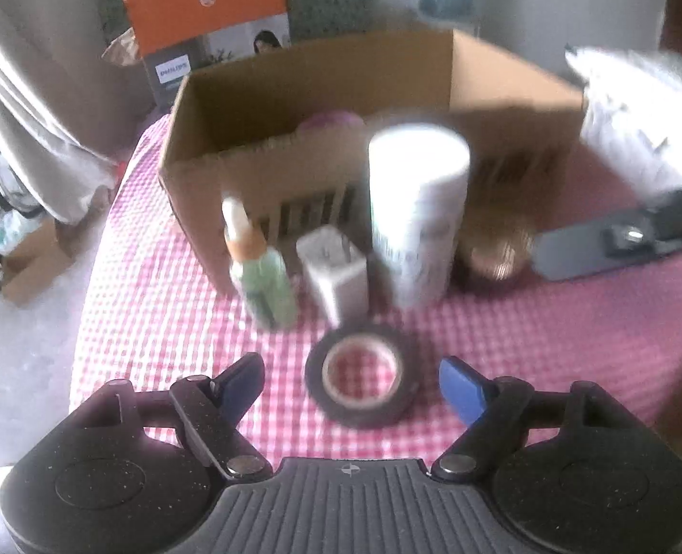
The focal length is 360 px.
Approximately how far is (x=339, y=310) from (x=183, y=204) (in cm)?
10.4

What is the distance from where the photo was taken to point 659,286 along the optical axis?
20.8cm

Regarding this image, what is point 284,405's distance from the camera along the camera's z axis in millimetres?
194

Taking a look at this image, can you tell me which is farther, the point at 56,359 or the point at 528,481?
the point at 56,359

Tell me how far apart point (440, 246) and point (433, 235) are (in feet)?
0.03

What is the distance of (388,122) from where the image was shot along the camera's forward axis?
16.9 cm

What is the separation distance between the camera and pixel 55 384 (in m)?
0.67

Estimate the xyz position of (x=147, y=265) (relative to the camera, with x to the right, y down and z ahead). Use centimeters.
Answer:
(-16.3, -0.9, 27.4)

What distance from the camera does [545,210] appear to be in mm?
268

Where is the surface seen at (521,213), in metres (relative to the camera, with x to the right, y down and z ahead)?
(0.144, -0.051, 0.260)

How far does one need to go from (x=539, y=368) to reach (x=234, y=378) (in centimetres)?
17.5

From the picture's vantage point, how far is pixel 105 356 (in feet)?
0.73

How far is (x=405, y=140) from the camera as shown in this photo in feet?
0.55

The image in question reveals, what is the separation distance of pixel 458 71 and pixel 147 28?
0.77m

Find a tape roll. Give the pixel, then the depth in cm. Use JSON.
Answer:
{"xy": [362, 381], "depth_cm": 19.6}

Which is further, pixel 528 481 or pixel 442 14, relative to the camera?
pixel 442 14

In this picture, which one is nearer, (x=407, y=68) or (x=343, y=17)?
(x=407, y=68)

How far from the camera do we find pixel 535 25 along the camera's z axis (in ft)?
4.41

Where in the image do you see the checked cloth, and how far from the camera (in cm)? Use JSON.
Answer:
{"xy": [543, 344], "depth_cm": 19.8}

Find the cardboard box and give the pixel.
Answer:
(236, 152)
